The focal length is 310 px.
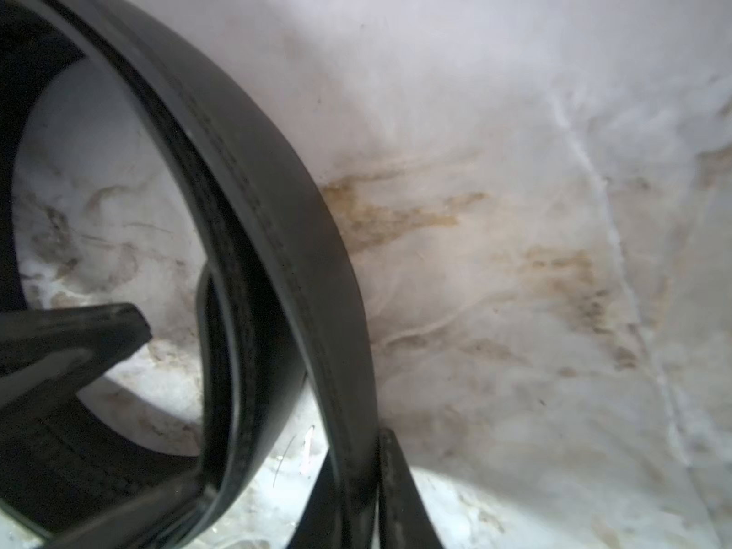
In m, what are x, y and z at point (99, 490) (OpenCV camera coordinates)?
(-0.099, 0.075, 0.114)

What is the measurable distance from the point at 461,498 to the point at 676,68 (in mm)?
111

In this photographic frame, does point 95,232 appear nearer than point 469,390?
No

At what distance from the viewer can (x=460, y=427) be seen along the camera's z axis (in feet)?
0.290

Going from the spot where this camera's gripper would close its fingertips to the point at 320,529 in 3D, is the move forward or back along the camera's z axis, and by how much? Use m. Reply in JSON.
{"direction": "back", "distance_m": 0.035}

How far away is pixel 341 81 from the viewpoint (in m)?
0.078

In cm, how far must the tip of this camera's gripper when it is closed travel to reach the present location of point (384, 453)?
1.7

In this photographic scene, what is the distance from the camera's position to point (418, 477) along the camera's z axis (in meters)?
0.096

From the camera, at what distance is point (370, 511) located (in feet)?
0.240

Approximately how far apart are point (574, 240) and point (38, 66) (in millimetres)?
167

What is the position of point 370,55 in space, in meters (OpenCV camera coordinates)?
(0.001, -0.050, 0.075)

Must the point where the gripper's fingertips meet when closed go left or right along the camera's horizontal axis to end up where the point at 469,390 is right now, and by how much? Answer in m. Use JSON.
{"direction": "right", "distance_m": 0.028}

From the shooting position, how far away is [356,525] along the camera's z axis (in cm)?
6.6

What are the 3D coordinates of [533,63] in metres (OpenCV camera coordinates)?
(0.036, -0.043, 0.066)

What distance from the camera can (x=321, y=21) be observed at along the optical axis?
0.250ft

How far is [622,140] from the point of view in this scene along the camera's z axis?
0.213 feet

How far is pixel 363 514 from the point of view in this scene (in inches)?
2.74

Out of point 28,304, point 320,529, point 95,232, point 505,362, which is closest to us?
point 320,529

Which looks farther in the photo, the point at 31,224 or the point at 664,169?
the point at 31,224

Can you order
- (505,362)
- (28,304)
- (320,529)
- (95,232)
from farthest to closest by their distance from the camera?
(28,304) > (95,232) > (505,362) > (320,529)

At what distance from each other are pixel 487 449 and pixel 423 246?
57 millimetres

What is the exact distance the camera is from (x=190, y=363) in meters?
0.113

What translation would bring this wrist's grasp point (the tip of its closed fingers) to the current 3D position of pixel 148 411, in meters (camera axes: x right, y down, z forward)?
(-0.089, 0.002, 0.030)

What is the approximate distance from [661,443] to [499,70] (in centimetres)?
9.1

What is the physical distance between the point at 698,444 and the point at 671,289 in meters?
0.036

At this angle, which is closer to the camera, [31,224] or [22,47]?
[22,47]

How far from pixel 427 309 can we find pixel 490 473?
0.049 m
